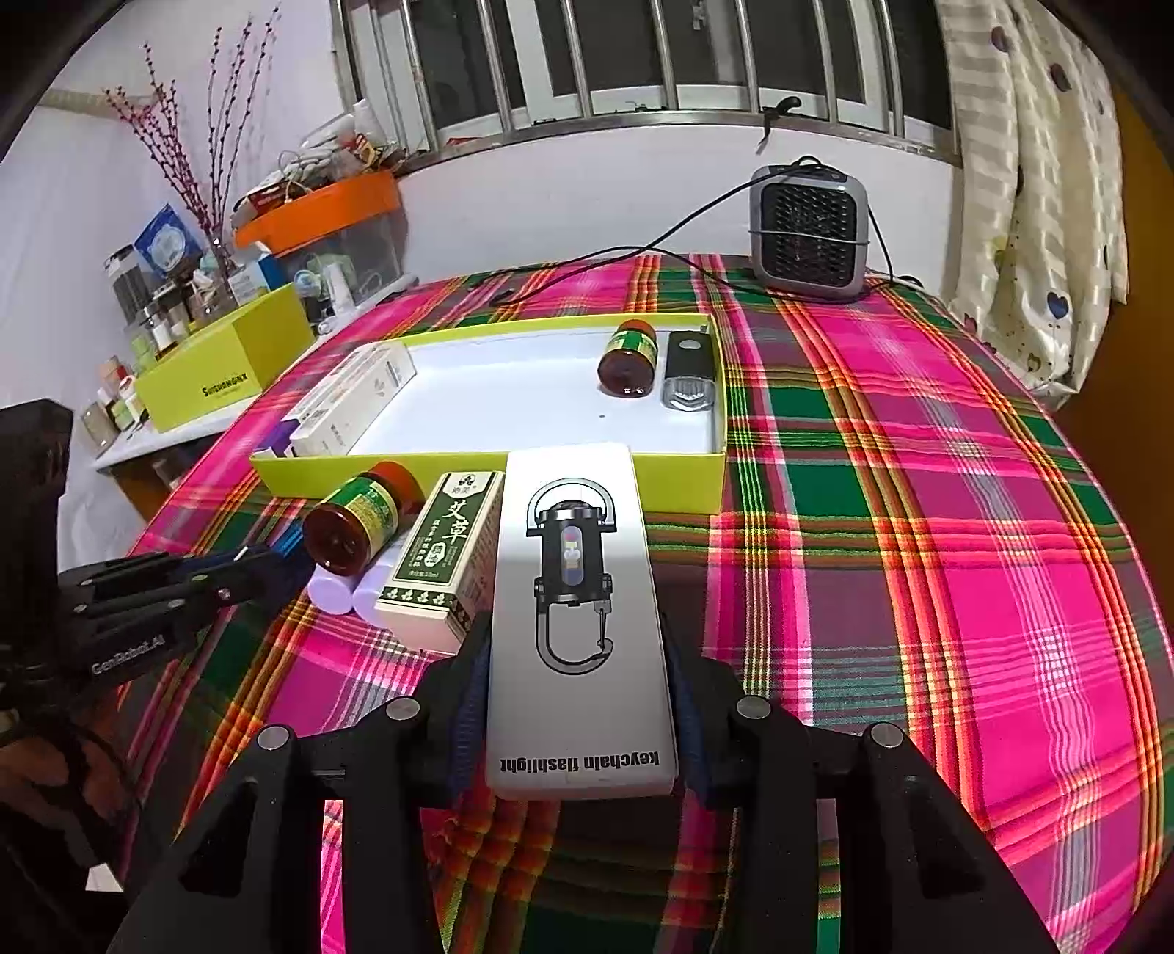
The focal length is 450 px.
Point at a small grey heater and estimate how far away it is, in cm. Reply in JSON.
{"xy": [808, 216], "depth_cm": 32.7}
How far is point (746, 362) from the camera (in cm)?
29.0
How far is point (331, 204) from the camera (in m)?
0.500
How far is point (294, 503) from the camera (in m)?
0.248
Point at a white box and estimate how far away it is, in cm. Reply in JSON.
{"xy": [580, 713], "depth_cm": 9.3}
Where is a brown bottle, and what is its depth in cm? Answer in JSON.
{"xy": [352, 525], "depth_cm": 16.1}
